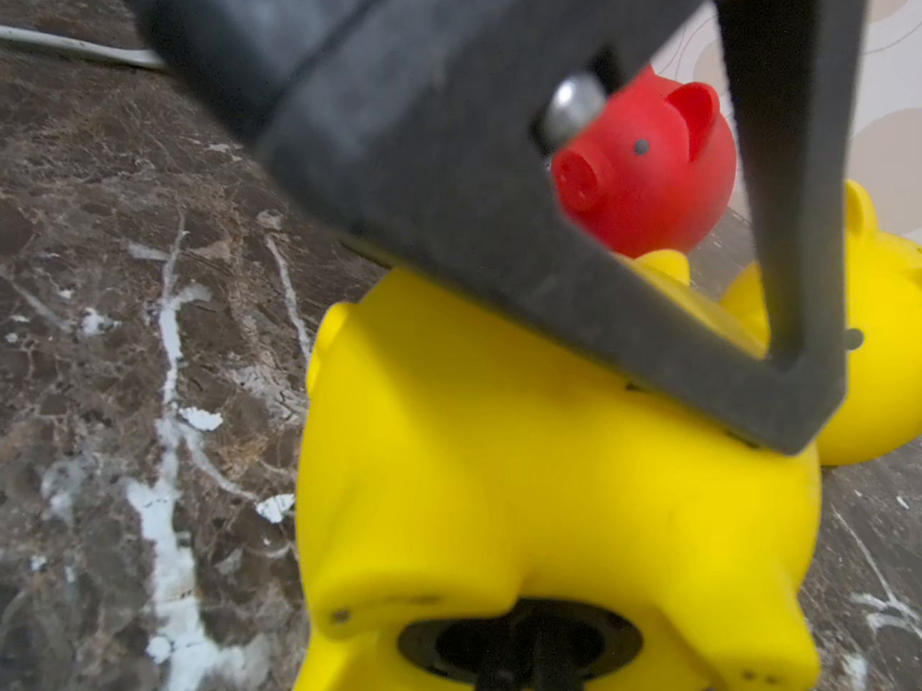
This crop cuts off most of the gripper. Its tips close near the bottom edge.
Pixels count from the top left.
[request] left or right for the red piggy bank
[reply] Right.
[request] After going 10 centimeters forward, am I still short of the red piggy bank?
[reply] Yes.
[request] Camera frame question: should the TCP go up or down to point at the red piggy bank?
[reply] Up.
